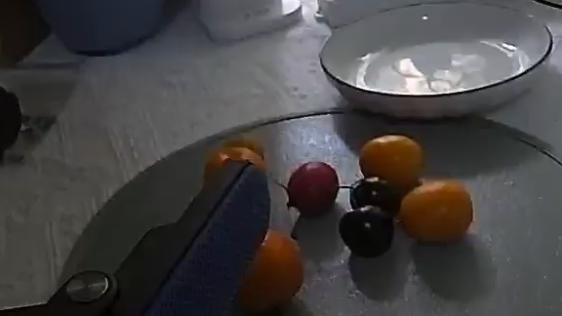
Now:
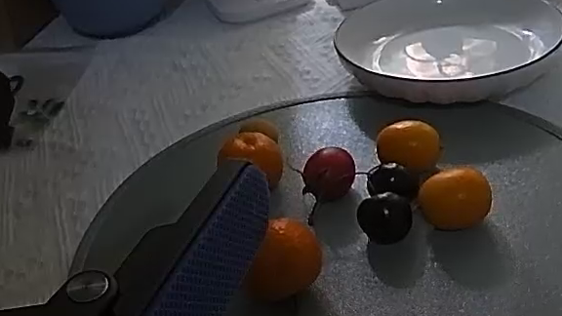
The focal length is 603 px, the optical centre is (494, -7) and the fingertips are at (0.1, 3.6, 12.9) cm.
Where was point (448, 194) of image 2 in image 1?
[430, 208]
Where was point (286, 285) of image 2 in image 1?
[268, 297]
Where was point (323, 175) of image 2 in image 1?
[306, 189]
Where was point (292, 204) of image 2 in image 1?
[277, 217]
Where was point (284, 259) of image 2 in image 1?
[266, 272]
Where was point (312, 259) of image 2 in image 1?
[294, 273]
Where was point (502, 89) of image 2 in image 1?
[487, 103]
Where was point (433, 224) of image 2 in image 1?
[415, 238]
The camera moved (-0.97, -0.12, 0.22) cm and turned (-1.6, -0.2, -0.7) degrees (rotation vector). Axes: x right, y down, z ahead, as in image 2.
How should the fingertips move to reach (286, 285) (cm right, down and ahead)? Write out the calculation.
In image 1: (268, 297)
Lens distortion: too large to triangulate
Estimated depth ≈ 22.9 cm
Right of the camera ≈ -9.1 cm
Down from the camera ≈ 12.7 cm
From the fingertips = (right, down, depth) - fingertips = (-9.1, 12.7, 22.9) - (0.1, 3.6, 12.9) = (-9.2, 9.1, 10.0) cm
Between the fingers? no
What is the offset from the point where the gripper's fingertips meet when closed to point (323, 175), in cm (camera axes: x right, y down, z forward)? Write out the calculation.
In image 1: (306, 189)
Lens distortion: too large to triangulate
Estimated depth ≈ 30.6 cm
Right of the camera ≈ -9.3 cm
Down from the camera ≈ 9.8 cm
From the fingertips = (right, down, depth) - fingertips = (-9.3, 9.8, 30.6) - (0.1, 3.6, 12.9) = (-9.4, 6.2, 17.7) cm
Between the fingers? no
